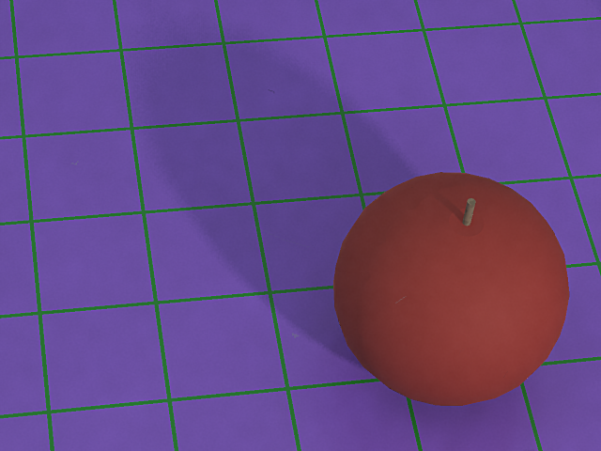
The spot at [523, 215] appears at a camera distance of 55.4 cm.
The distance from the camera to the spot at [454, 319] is 53.6 cm.
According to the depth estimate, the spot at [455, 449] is 57.6 cm from the camera.
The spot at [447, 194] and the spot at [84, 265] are 13.3 cm apart.
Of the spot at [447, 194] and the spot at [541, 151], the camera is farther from the spot at [541, 151].
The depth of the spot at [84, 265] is 60.9 cm.
